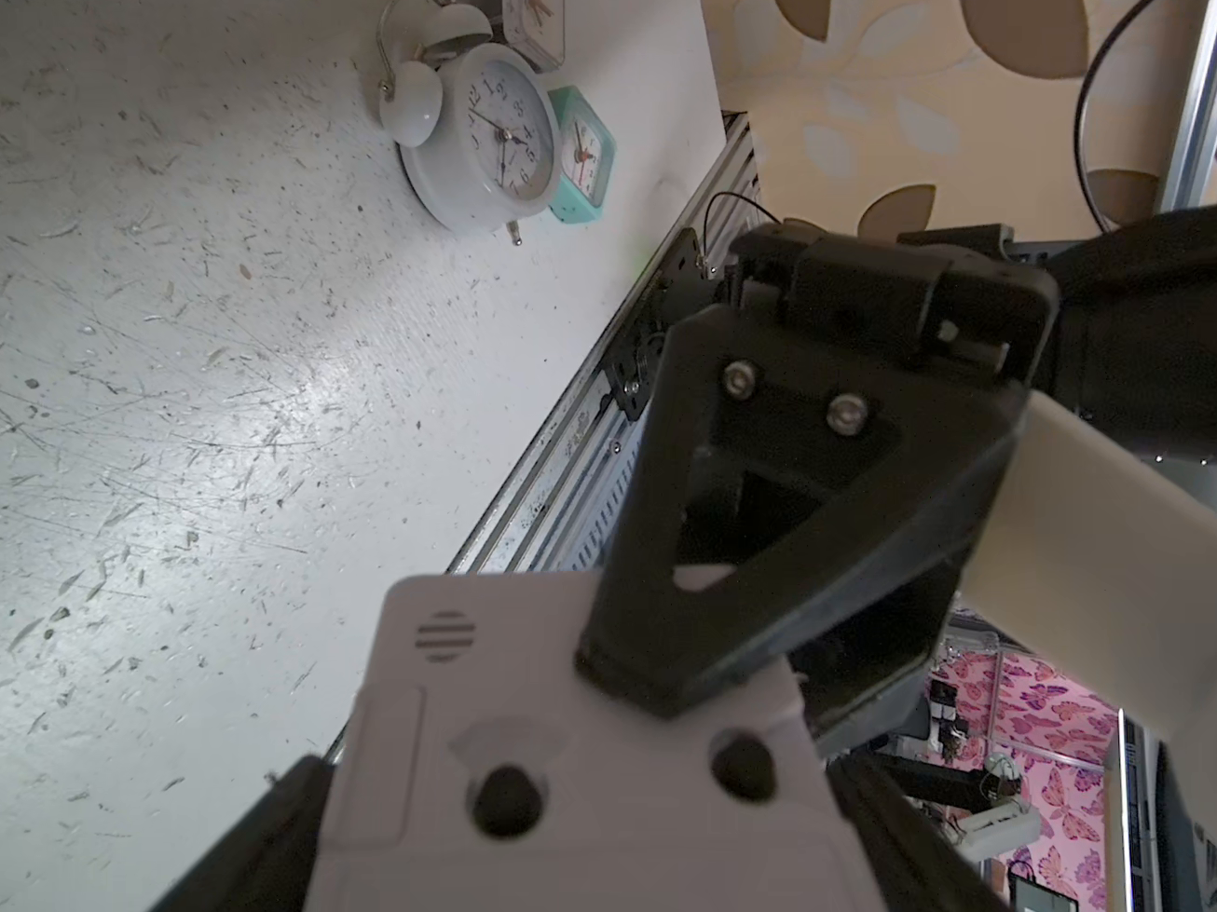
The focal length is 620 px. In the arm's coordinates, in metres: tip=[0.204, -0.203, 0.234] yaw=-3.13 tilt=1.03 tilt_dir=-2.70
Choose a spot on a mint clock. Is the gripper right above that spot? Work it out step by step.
Mint clock: pixel (585, 143)
Going straight down, the gripper lands at: (55, 555)
Error right in the image ≈ 0.289 m
Error up in the image ≈ 0.201 m
Image right, in the arm's axes = (cos(yaw), sin(yaw)) = (cos(-3.13), sin(-3.13)) = (-1.000, -0.012)
Image up, in the arm's axes = (-sin(yaw), cos(yaw)) = (0.012, -1.000)
Move = error right × image right + error up × image up = 0.289 × (-1.000, -0.012) + 0.201 × (0.012, -1.000) = (-0.287, -0.204) m
Goal = tip + move = (0.204, -0.203) + (-0.287, -0.204) = (-0.083, -0.407) m
Length of the move = √((-0.287)² + (-0.204)²) = 0.352 m
Lined up (within 0.02 m)? 0.352 ≥ 0.02, so no
